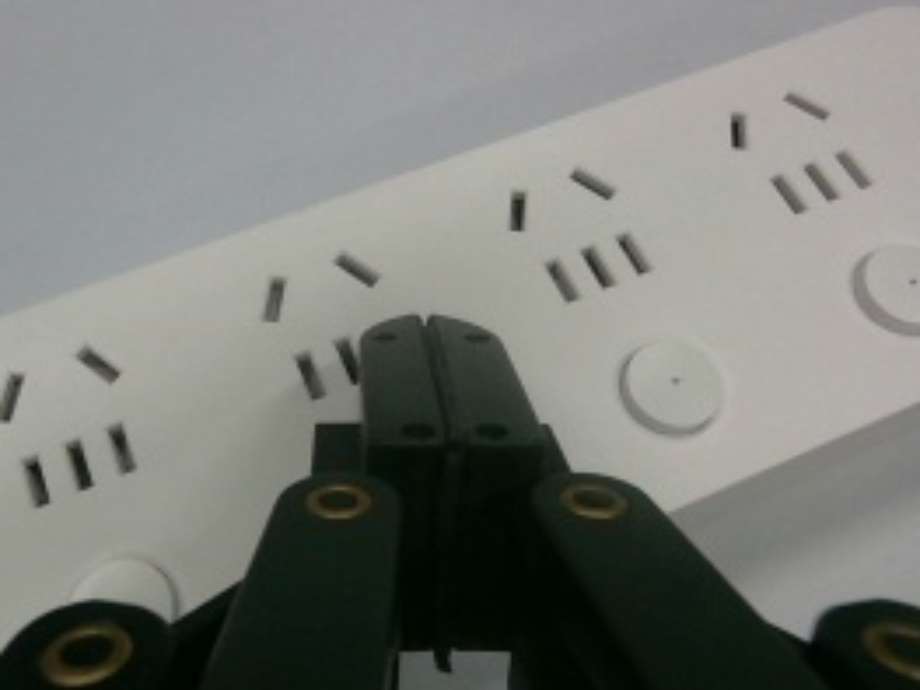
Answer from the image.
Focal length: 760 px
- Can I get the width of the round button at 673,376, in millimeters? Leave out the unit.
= 15
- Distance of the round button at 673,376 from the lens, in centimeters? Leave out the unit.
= 11.3
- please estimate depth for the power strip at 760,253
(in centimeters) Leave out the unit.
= 12.2
